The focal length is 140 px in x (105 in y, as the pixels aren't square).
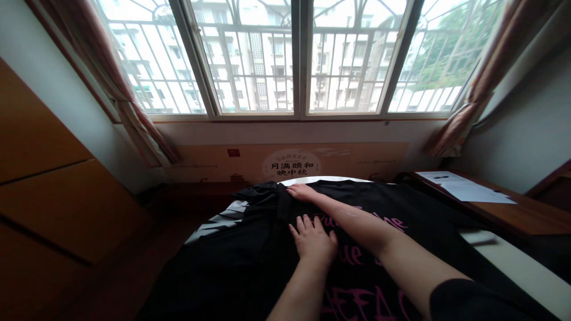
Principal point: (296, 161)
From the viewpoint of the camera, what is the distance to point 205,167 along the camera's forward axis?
142.9 centimetres

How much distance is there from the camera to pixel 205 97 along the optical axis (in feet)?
3.54

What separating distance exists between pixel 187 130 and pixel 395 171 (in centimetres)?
210.9

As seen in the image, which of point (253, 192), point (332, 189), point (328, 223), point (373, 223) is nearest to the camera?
point (373, 223)

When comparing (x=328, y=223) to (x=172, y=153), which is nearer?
(x=328, y=223)

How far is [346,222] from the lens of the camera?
345mm

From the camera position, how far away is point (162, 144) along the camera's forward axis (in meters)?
1.17

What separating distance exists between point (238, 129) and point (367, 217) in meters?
1.26

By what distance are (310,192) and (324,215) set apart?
103mm

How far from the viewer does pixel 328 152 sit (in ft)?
4.54

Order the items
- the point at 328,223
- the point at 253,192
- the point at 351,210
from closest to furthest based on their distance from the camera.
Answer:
the point at 351,210, the point at 328,223, the point at 253,192

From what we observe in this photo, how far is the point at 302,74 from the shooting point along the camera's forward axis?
41.50 inches

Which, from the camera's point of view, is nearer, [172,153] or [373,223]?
[373,223]

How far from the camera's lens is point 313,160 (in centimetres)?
140.7

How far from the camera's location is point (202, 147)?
1.30m

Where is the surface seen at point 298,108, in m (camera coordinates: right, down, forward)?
(0.020, -0.581, 1.184)

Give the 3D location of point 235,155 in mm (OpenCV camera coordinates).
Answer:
(-577, -77, 1358)

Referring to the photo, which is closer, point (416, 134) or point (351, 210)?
point (351, 210)

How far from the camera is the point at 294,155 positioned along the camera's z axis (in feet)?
4.48

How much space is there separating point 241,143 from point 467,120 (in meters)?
1.92

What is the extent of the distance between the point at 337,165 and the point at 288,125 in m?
0.71

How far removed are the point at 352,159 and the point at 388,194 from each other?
948 mm

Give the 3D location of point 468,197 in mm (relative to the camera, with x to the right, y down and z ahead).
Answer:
(1090, 309, 897)
